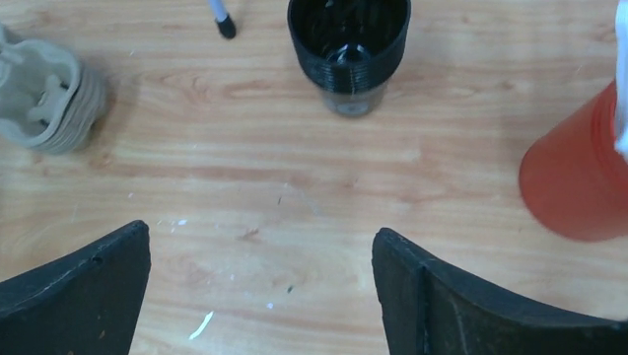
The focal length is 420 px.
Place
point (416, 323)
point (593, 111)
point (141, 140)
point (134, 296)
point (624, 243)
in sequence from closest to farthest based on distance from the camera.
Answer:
point (416, 323), point (134, 296), point (593, 111), point (624, 243), point (141, 140)

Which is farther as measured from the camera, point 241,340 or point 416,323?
point 241,340

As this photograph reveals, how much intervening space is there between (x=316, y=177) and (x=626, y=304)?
0.940ft

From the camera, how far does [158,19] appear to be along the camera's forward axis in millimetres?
497

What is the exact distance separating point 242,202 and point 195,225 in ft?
0.179

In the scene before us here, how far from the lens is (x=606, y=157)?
0.877 ft

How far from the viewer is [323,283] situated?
406mm

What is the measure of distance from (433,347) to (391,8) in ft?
0.997

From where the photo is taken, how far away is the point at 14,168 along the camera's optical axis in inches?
18.61

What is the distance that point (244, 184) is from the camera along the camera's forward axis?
0.437m

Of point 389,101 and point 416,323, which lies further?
point 389,101

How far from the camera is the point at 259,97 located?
18.07 inches

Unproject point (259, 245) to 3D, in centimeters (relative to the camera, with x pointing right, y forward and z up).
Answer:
(-5.5, 42.1, -6.8)

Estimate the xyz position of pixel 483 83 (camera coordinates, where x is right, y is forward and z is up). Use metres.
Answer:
(0.167, 0.436, 0.093)

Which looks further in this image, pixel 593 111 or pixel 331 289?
pixel 331 289

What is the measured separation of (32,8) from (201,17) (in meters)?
0.244

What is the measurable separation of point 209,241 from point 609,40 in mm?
439

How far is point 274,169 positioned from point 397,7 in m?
0.193

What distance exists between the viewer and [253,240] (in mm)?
423

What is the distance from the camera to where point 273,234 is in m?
0.423

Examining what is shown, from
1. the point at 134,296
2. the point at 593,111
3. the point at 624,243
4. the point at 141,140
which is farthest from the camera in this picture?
the point at 141,140

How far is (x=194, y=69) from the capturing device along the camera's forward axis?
18.74 inches

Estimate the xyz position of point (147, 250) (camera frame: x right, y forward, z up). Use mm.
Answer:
(-58, 141, -25)
